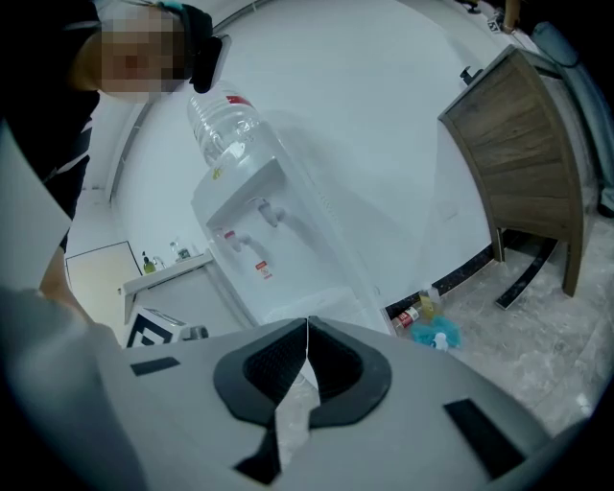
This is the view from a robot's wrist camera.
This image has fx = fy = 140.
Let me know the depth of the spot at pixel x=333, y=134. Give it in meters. Around 0.494 metres
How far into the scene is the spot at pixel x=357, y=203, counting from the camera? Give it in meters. Around 0.536 metres
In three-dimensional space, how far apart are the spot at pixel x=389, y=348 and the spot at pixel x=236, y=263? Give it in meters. Around 0.379 metres
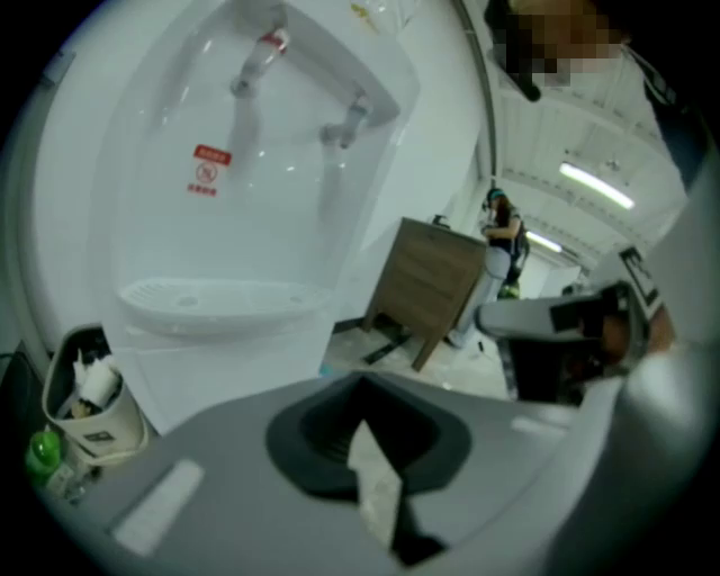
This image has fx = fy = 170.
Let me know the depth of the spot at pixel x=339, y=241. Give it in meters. Around 0.236 metres
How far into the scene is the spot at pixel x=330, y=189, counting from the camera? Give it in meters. Around 0.203 metres
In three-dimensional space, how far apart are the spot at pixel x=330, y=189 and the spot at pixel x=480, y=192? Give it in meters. Around 3.673 metres
